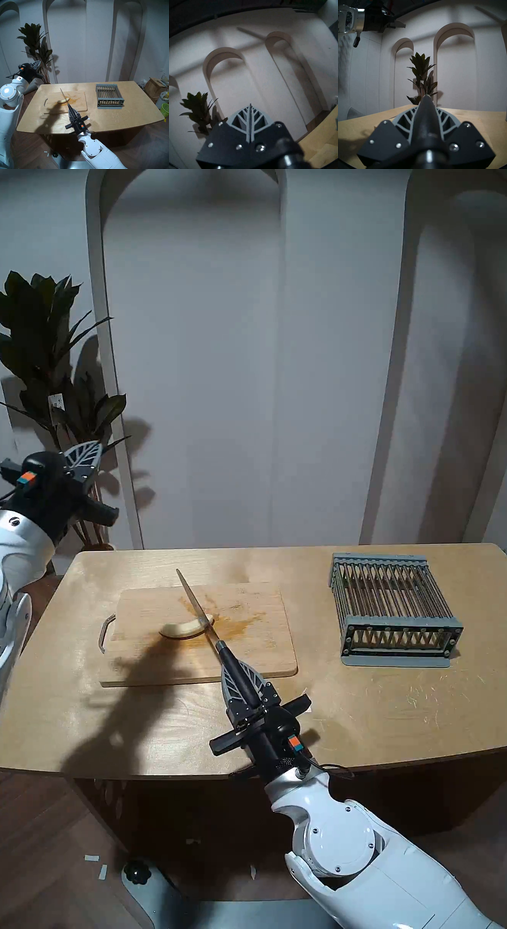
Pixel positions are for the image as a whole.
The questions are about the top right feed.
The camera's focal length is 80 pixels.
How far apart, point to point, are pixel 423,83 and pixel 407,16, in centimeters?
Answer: The distance of pixel 423,83 from pixel 407,16 is about 201.8 centimeters.
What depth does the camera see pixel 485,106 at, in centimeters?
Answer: The camera is separated from pixel 485,106 by 118.1 centimeters.
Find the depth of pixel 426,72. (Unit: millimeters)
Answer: In camera coordinates, pixel 426,72 has a depth of 1682 millimeters.
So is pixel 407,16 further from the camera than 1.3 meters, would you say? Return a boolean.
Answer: true
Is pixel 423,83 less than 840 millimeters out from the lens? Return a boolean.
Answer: false
